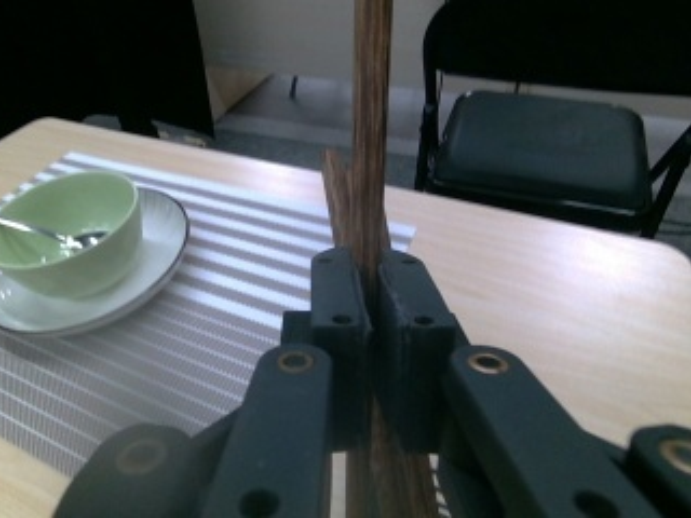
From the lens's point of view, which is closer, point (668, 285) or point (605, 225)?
point (668, 285)

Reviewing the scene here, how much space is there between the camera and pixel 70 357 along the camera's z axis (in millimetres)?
350

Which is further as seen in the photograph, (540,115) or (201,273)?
(540,115)

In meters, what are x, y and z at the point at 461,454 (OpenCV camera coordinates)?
(0.018, 0.030, 0.073)

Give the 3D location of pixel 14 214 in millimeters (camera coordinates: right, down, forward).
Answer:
(-281, -37, 380)

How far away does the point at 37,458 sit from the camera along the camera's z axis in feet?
0.97

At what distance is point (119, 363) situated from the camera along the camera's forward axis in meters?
0.34

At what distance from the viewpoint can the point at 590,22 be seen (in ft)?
2.12

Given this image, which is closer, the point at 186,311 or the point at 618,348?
the point at 618,348

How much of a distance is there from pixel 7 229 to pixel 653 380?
49.8 cm

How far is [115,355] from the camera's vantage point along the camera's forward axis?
35.1 centimetres

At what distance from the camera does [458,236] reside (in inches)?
16.82

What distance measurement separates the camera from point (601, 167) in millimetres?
879

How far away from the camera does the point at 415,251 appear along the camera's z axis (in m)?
0.42

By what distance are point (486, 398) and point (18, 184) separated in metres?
0.63

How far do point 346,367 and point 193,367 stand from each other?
11.44 inches

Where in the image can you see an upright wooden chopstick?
(368, 130)

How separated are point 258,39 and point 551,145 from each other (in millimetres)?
1167
